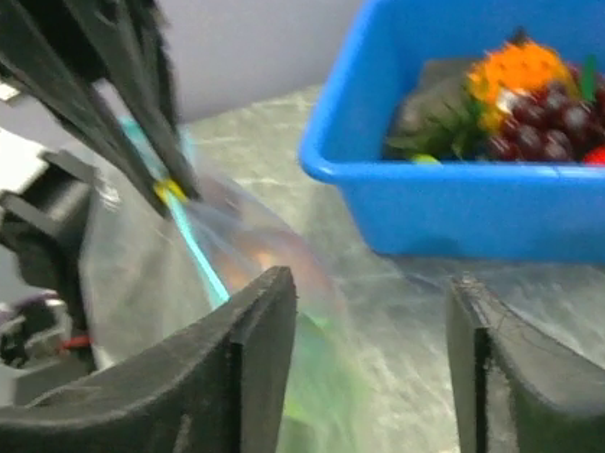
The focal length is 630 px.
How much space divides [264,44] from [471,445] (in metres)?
0.719

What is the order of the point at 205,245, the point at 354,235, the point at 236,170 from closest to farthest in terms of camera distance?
1. the point at 205,245
2. the point at 354,235
3. the point at 236,170

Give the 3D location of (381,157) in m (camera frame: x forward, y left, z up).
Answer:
(0.624, -0.081, 0.069)

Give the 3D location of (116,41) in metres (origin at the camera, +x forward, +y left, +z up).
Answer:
(0.241, 0.068, 0.069)

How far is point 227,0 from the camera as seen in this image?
728 mm

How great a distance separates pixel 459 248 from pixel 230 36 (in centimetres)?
40.3

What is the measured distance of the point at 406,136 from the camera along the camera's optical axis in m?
0.608

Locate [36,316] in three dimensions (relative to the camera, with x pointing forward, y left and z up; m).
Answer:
(0.600, 0.234, -0.080)

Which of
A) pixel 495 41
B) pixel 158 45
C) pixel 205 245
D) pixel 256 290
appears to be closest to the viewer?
pixel 256 290

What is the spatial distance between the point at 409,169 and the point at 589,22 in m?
0.316

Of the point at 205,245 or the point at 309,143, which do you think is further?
the point at 309,143

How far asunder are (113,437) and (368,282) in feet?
1.628

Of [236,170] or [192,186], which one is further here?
[236,170]

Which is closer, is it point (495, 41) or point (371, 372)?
point (371, 372)

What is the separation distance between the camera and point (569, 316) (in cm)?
47.4

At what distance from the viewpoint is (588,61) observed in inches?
24.37

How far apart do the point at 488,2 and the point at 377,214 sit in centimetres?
28.3

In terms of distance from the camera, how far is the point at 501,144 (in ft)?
1.624

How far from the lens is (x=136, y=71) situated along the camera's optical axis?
0.246m

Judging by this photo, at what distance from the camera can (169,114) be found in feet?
0.899

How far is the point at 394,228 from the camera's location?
20.55 inches

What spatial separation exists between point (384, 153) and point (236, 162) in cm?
18.1

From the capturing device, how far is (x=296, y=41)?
30.58 inches
